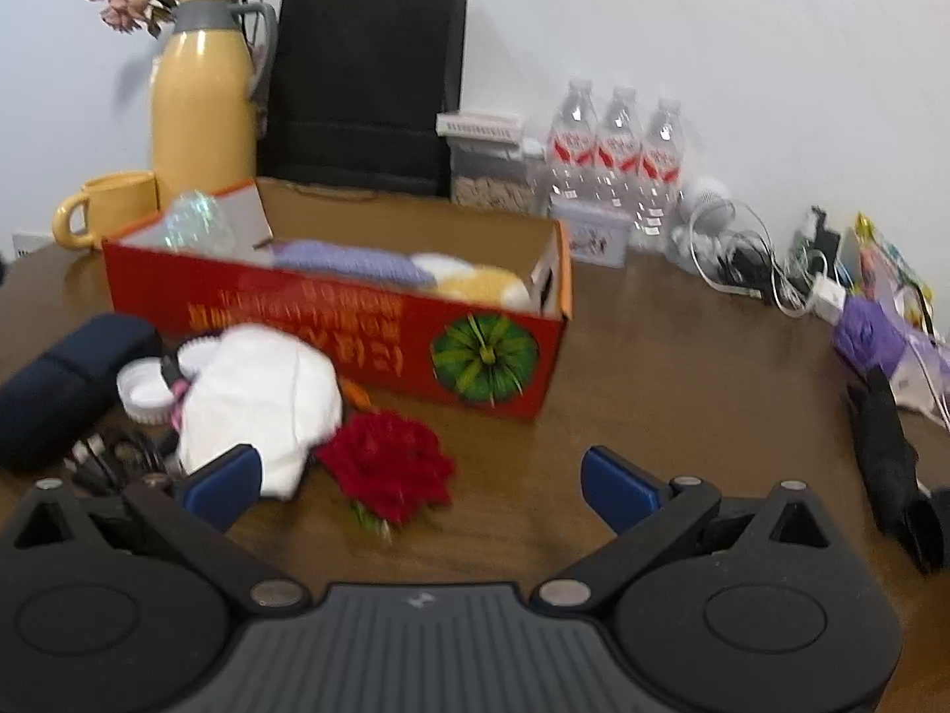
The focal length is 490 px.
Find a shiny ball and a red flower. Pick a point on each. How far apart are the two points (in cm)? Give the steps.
Shiny ball: pixel (200, 227), depth ≈ 30.1 cm
Red flower: pixel (388, 468), depth ≈ 20.5 cm
Offset in the image plane ≈ 18.7 cm
Depth offset = 30.1 - 20.5 = 9.6 cm
Total distance = √(offset in the image plane² + depth offset²) = √(18.7² + 9.6²) = 21.0 cm
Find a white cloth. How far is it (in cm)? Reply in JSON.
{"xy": [261, 399], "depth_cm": 23.2}
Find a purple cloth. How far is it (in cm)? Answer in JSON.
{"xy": [350, 260], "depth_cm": 32.9}
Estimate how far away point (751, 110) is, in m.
0.541
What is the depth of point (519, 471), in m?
0.247
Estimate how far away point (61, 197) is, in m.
0.913
